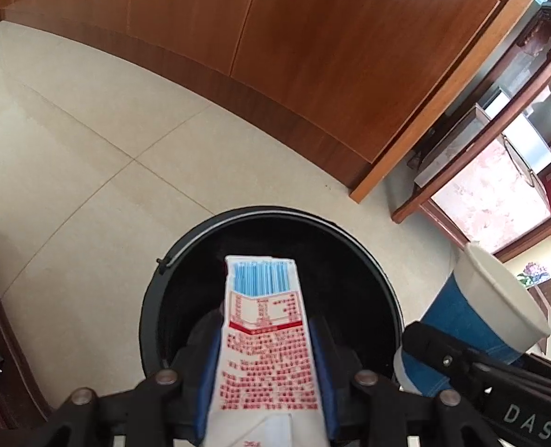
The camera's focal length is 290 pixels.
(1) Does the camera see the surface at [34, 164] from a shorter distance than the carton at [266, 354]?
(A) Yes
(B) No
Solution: (B)
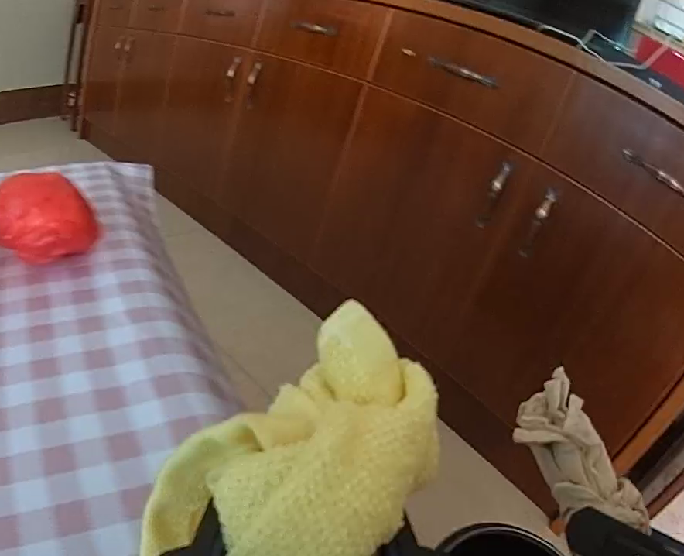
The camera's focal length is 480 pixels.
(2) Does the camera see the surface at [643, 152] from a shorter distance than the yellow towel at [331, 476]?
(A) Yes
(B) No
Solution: (B)
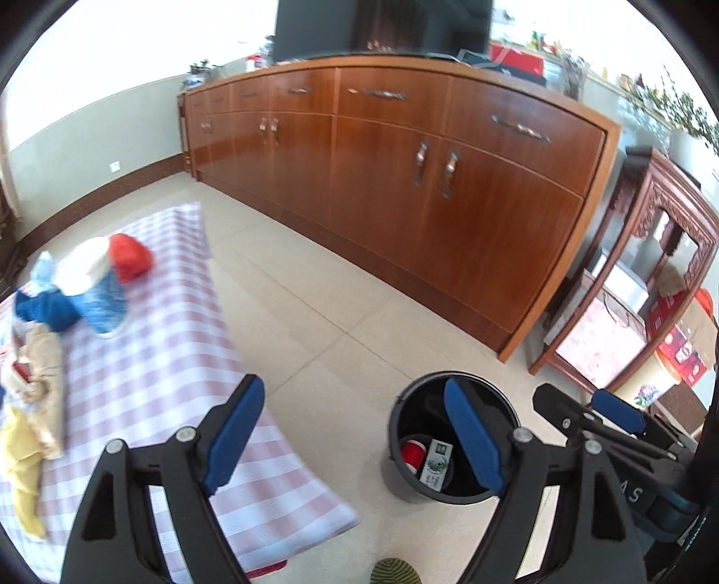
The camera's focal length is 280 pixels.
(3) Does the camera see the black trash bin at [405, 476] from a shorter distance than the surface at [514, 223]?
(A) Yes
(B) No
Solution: (A)
